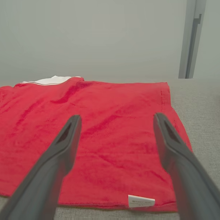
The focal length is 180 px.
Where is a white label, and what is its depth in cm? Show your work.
Location: (141, 200)
Endpoints: (128, 201), (154, 201)
Span in the image = 154 − 128 = 26 px
Physical span ≈ 2.8 cm
Depth = focal length × physical span / span in the image = 180 × 2.8 / 26 = 19.4 cm
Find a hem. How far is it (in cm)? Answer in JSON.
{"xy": [100, 207], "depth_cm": 19.9}
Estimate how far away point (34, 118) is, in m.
0.333
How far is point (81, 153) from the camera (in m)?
0.256
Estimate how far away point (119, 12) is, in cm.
69.2
